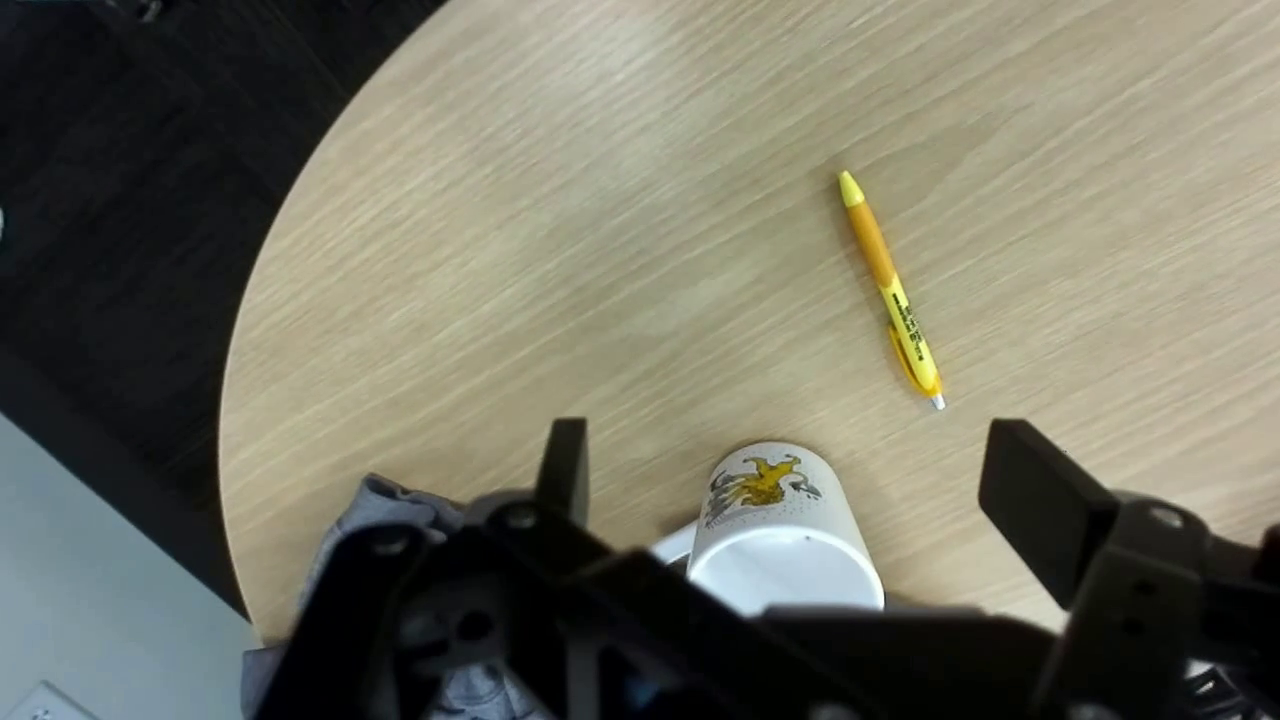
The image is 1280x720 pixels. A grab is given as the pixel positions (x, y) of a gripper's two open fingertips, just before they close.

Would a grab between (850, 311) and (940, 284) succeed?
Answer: Yes

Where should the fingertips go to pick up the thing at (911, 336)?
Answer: [[862, 308], [925, 282]]

